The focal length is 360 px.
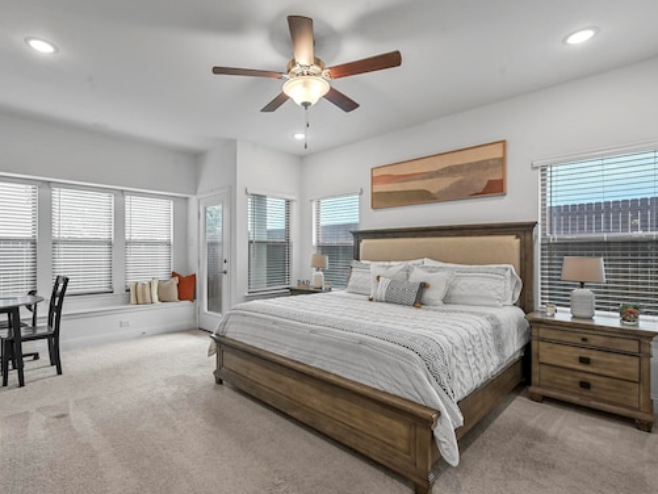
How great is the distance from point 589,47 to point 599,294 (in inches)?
80.9

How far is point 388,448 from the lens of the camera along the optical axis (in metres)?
2.08

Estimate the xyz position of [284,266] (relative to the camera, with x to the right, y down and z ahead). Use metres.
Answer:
(-0.74, 0.31, 5.73)

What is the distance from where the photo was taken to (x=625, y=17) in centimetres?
266

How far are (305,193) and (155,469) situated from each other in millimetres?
4445

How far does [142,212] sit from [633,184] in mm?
5840

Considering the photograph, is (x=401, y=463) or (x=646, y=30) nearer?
(x=401, y=463)

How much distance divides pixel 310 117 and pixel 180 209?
2928 millimetres

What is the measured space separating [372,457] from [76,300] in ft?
14.9

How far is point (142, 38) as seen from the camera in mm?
2587

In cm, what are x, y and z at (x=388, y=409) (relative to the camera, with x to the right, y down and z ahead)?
(32, 92, 208)

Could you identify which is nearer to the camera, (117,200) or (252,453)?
(252,453)

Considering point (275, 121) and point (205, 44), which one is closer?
point (205, 44)

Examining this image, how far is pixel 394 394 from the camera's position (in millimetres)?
2073

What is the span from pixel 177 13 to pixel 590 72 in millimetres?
3420

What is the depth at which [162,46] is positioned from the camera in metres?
2.70

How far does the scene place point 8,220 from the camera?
13.5 feet

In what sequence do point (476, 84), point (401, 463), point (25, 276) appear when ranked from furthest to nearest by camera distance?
point (25, 276)
point (476, 84)
point (401, 463)

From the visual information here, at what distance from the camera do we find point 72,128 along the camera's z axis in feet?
14.3

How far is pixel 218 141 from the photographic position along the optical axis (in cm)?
502

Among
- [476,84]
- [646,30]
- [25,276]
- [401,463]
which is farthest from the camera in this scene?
[25,276]

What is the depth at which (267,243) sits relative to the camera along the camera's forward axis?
5480 millimetres

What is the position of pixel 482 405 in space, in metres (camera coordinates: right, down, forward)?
(1.05, 1.10, 2.60)
